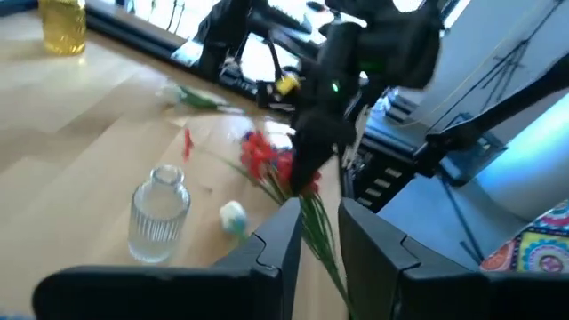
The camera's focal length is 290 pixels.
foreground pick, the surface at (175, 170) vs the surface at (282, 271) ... the surface at (282, 271)
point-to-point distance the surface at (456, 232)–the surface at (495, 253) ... 45.3 cm
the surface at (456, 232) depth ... 225.1 cm
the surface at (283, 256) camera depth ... 6.8 cm
